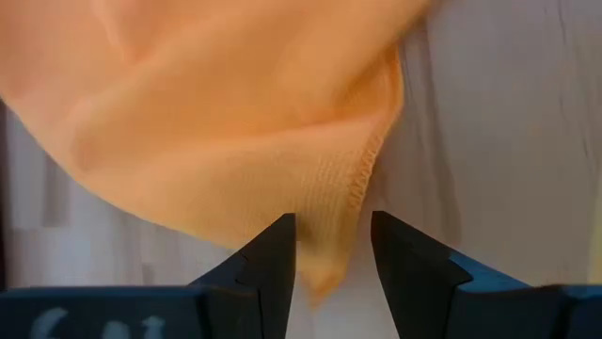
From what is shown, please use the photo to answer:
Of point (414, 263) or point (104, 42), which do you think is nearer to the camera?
point (414, 263)

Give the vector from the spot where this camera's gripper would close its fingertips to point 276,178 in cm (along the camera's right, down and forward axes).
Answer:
(-2.1, -1.7, 0.6)

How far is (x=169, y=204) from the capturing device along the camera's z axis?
0.131 meters

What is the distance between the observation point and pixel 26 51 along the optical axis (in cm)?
16.8

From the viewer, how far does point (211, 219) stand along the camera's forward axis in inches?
5.01

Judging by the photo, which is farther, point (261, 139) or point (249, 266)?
point (261, 139)

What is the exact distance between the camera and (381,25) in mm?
120

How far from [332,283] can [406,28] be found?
0.355 ft

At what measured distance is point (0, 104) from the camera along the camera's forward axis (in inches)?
7.16

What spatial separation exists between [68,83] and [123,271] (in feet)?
0.345

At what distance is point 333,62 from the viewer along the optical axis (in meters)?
0.124

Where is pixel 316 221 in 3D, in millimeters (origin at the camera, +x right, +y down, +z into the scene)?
(5, 18, 114)

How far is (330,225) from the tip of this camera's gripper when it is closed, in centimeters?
0.4

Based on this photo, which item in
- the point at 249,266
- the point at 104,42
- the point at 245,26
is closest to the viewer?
the point at 249,266

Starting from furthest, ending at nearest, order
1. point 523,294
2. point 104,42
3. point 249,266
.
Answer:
1. point 104,42
2. point 249,266
3. point 523,294

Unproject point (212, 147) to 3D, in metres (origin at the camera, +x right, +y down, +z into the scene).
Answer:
(-0.040, -0.011, 0.132)

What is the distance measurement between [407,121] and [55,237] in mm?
197

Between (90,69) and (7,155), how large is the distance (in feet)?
0.266

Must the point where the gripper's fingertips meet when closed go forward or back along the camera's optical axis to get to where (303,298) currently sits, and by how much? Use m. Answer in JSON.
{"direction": "forward", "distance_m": 0.023}

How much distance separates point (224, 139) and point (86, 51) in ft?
0.326

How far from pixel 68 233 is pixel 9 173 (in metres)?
0.057

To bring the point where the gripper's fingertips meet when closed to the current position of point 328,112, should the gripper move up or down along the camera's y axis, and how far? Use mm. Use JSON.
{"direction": "up", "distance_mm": 44}

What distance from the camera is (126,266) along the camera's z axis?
0.157m

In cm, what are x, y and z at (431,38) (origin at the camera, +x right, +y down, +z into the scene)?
(5.1, -5.4, 12.2)

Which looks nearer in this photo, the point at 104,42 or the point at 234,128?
the point at 234,128

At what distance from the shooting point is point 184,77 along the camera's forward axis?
140 millimetres

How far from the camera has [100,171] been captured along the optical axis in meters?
0.145
